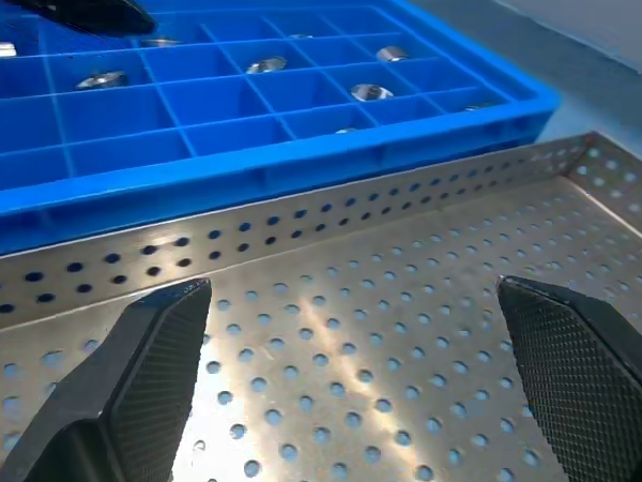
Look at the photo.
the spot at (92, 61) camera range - 28.7 centimetres.
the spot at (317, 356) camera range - 20.5 centimetres.
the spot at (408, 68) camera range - 36.4 centimetres.
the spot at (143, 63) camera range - 28.8 centimetres.
